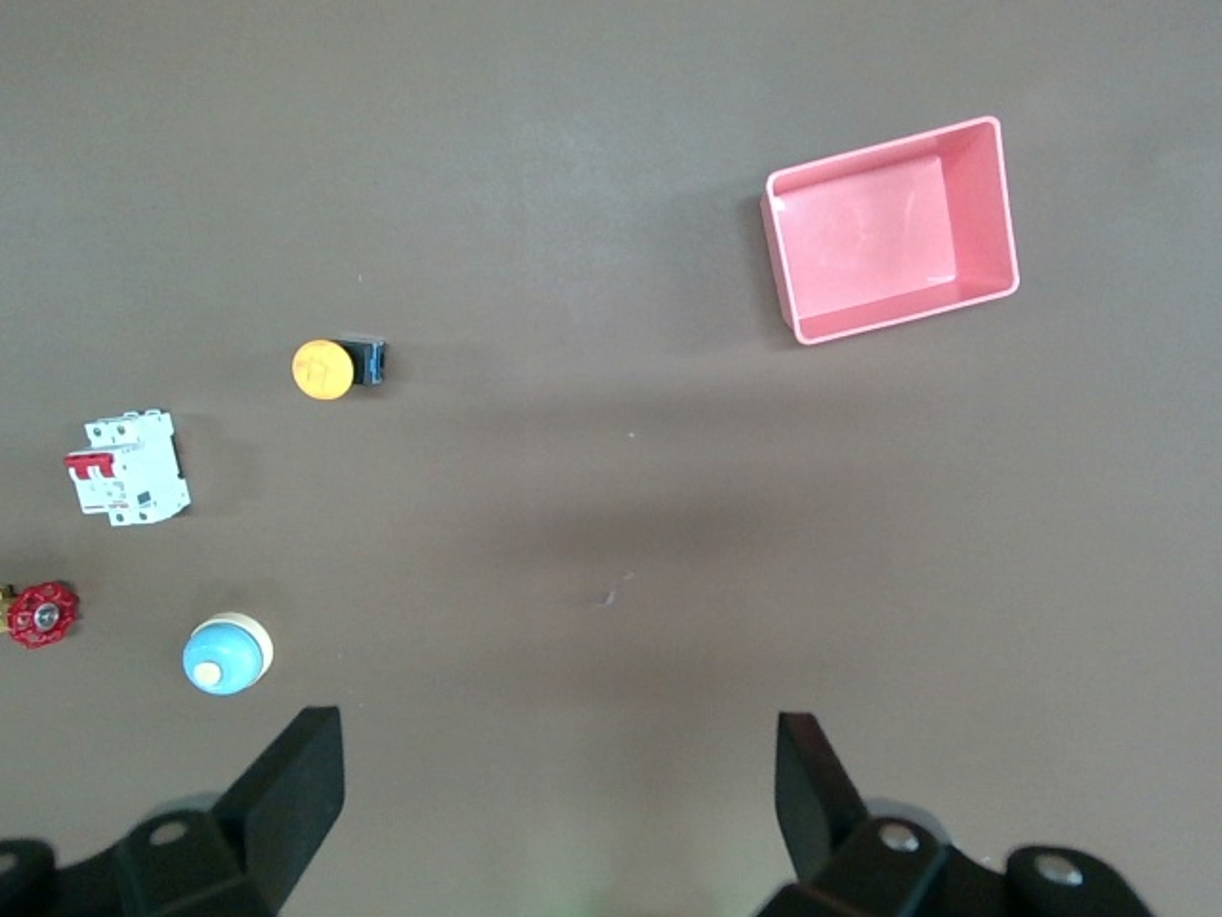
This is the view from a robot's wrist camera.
Question: Pushed sideways the short way to the frame's border, which border does the yellow button @ (325, 371) hit, right or left?
Answer: Left

Question: Which way must the camera pan, right or left, for the pink box @ (888, 234) to leave the frame without ever passing the middle?
Answer: Left

Question: If you cut the picture in two and binned the half with the pink box @ (888, 234), which half, right or left, did you bin?
Answer: Right

